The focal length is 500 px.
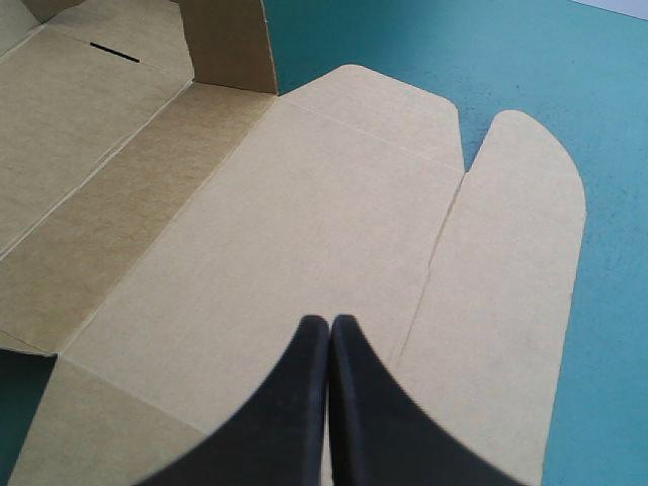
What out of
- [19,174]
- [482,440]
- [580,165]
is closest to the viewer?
[482,440]

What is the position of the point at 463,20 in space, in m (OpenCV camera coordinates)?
(0.166, -0.235, 0.596)

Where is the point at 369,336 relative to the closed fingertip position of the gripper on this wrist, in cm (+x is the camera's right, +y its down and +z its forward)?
(3.0, 4.6, 21.1)

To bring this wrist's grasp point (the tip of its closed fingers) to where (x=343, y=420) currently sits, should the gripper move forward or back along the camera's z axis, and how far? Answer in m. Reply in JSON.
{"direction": "back", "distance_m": 0.043}

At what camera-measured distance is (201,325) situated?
1.084 feet

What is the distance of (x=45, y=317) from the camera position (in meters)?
0.326

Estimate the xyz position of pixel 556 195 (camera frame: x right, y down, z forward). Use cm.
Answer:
(19.8, -2.0, 42.7)

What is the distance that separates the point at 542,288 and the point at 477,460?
33.3cm

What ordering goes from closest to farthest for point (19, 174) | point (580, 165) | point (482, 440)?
point (482, 440) → point (19, 174) → point (580, 165)

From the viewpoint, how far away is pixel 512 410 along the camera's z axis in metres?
0.311

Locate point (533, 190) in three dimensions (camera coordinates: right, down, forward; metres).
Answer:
(0.179, -0.024, 0.428)

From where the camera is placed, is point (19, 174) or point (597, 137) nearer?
point (19, 174)

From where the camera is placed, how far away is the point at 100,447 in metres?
0.282

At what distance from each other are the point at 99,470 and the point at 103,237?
0.524 feet

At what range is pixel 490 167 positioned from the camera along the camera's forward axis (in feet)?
1.451

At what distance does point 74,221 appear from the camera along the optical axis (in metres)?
0.375

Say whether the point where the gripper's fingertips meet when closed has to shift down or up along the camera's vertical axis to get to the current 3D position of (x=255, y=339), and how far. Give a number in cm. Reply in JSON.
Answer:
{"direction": "down", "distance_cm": 4.6}

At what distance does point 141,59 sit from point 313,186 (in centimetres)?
23.9

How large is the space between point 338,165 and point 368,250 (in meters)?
0.091

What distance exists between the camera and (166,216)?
384mm

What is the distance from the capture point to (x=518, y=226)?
0.402m

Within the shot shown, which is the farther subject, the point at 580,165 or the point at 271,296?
the point at 580,165

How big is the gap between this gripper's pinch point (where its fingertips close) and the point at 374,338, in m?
0.219

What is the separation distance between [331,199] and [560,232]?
184 mm

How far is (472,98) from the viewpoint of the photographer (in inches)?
19.82

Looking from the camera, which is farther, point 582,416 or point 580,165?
point 580,165

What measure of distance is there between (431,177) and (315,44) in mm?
219
